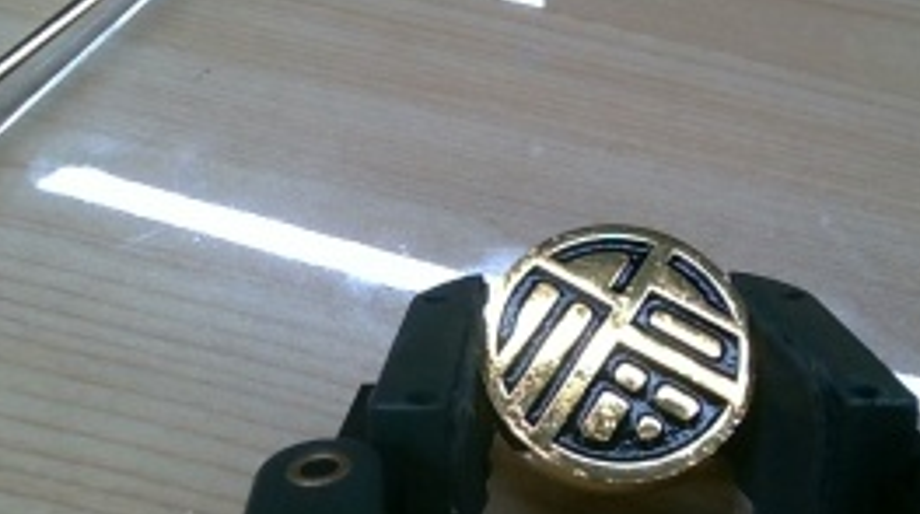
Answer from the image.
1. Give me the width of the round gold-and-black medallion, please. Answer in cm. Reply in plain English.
About 2.9 centimeters.
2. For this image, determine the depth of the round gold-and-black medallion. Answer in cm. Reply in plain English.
It's 8.6 centimeters away.
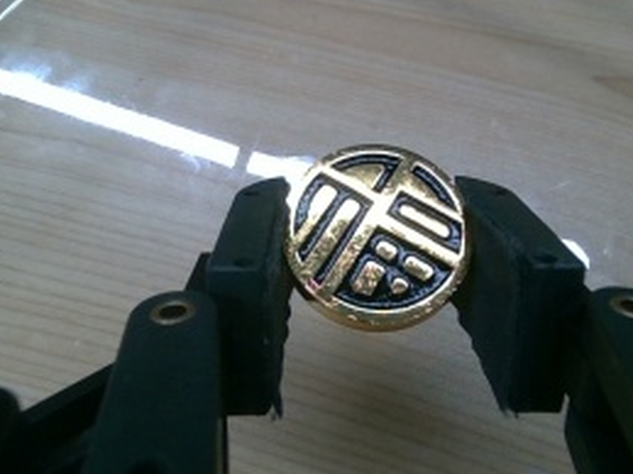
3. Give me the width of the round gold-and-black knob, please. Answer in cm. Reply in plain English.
About 2.9 centimeters.
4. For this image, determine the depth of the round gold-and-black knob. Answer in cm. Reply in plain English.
It's 8.5 centimeters away.
